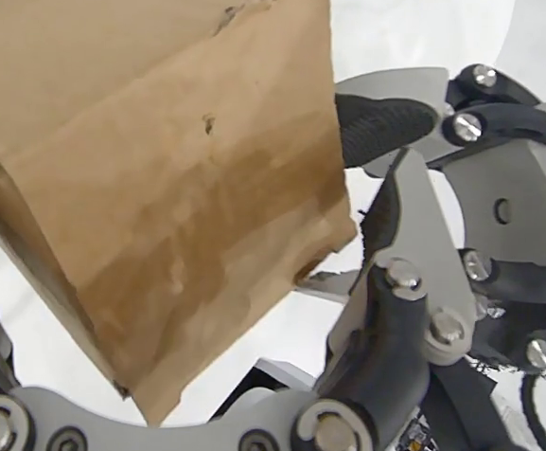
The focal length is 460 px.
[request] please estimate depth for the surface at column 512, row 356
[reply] 15 cm
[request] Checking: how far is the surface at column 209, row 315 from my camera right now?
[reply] 12 cm
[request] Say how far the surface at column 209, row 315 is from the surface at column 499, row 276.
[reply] 8 cm
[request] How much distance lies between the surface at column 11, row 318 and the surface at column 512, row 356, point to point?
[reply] 17 cm
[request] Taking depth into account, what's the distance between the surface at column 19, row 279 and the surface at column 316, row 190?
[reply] 12 cm
